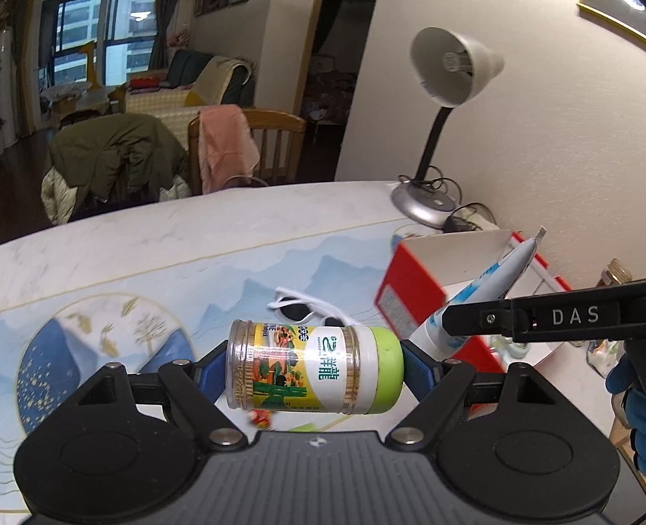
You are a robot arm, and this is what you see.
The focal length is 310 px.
1. The sunglasses located at (304, 312) vs the toothpick jar located at (312, 365), which is nearer the lens?
the toothpick jar
2. Point (255, 30) vs point (365, 282), which is nearer the lens?
point (365, 282)
3. The table located at (163, 251) vs point (334, 167), which is nearer the lens?
the table located at (163, 251)
4. Point (289, 278) vs point (213, 218), which is nearer the lens?
point (289, 278)
5. Point (308, 115) vs point (231, 204), which is nearer the lens?
point (231, 204)
6. What's the spatial distance between the sunglasses located at (304, 312) and the table located at (163, 251) in centimeters?
24.1 centimetres
7. Say how far the toothpick jar located at (312, 365) is from point (289, 278). I need it in centimeters.
33.0 centimetres
8. Roughly how far is point (213, 218) from point (255, 30) in the actual scene in centimeters?
193.5 centimetres
